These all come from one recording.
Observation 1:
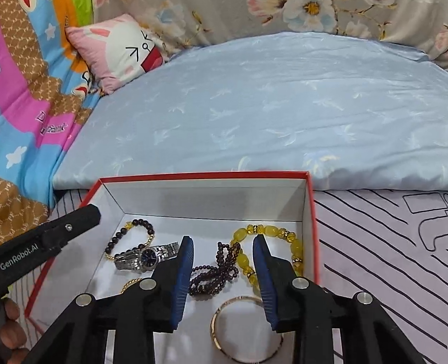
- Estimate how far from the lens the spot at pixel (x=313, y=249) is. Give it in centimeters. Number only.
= 12.4
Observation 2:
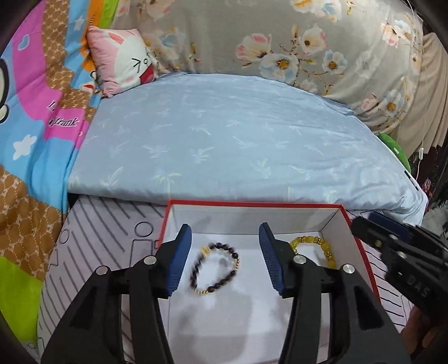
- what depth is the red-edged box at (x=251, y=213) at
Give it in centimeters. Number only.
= 19.9
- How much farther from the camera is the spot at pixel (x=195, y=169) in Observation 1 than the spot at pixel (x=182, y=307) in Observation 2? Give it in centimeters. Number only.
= 10.2
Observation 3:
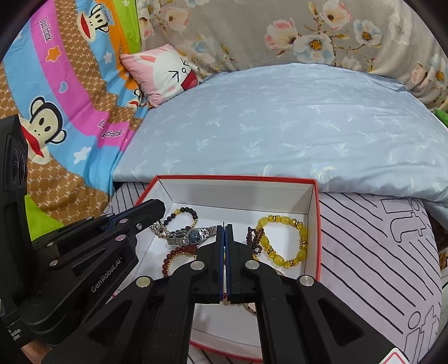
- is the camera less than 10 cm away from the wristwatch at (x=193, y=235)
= no
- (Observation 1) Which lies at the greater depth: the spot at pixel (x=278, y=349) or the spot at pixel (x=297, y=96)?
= spot at pixel (x=297, y=96)
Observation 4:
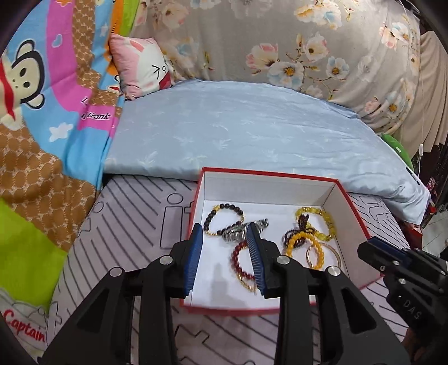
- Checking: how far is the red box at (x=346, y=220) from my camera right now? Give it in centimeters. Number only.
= 21.6
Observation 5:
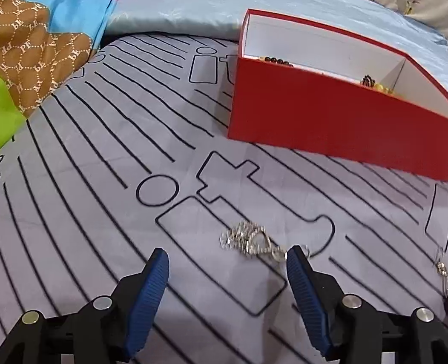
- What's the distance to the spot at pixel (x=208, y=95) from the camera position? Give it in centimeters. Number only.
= 23.5
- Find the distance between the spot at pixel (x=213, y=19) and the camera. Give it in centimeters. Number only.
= 31.5
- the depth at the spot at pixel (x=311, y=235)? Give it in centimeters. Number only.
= 14.8
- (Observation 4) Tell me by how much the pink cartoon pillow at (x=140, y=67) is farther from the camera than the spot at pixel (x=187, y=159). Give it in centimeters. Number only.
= 26.6
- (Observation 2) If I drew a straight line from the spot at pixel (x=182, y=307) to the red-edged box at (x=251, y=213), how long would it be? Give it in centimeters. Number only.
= 13.6
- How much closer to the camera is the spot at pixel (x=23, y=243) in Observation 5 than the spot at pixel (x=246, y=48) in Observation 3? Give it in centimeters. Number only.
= 56.5
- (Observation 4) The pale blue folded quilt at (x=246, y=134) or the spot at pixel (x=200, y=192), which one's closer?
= spot at pixel (x=200, y=192)
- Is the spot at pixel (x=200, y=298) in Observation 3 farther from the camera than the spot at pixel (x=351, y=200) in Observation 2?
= no
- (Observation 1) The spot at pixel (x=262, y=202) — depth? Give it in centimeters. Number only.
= 20.1
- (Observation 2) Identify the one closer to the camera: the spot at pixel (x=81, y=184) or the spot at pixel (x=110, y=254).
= spot at pixel (x=110, y=254)
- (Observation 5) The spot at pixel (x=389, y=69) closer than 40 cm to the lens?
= yes
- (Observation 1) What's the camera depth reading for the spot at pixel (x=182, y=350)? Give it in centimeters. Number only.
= 13.8
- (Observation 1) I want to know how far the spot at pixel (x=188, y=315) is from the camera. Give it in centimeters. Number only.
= 16.1
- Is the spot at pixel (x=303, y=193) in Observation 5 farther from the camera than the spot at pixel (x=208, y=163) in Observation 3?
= no
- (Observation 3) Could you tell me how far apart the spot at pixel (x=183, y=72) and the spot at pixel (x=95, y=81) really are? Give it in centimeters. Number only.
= 46.9
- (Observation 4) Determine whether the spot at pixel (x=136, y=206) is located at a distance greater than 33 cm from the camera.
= no
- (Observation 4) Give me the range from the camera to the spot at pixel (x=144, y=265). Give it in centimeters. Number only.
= 18.3
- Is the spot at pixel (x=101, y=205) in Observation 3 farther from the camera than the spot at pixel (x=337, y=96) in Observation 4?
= no
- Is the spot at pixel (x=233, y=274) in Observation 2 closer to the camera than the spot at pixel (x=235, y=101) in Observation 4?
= yes
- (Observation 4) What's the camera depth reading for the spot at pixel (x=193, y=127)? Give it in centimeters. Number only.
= 40.8
